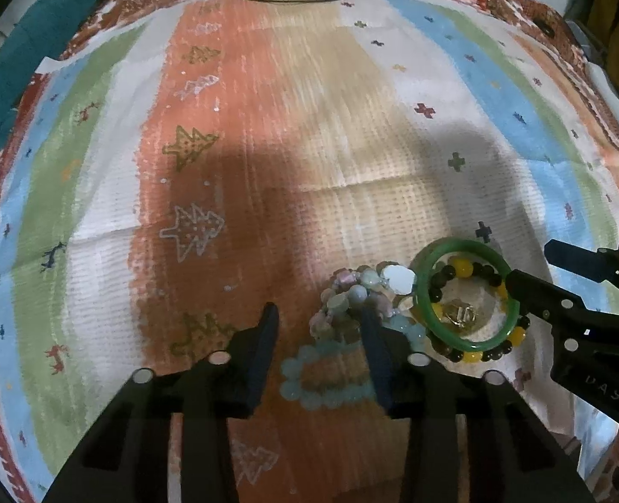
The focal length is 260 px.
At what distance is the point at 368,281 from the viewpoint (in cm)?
14.2

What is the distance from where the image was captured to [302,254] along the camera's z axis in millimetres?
146

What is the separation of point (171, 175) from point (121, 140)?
75mm

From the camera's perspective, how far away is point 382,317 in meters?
0.138

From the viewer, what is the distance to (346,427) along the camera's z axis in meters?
0.119

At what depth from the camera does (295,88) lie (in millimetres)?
184

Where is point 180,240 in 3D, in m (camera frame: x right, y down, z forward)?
(-0.077, -0.006, 0.143)

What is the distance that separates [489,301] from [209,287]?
0.573 ft

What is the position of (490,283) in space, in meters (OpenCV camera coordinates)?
(0.121, 0.022, 0.146)

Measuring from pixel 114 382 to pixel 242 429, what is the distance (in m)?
0.086

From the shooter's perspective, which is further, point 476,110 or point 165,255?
point 476,110

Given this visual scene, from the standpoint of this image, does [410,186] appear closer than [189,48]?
Yes

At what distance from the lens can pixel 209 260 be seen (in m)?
0.142

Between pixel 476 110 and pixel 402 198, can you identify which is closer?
pixel 402 198

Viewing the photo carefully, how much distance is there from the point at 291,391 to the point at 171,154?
17.0 cm

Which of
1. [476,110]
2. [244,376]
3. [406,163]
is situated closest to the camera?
[244,376]

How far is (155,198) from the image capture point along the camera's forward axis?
0.150m

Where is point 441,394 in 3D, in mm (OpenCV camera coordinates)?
(36, 40, 59)

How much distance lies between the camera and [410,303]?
141 mm

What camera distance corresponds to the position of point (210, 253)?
0.469 ft

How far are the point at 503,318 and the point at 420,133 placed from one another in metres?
0.149

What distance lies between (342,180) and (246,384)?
131 millimetres

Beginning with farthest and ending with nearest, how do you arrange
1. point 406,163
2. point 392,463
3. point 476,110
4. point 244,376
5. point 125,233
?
point 476,110 > point 406,163 > point 125,233 > point 392,463 > point 244,376
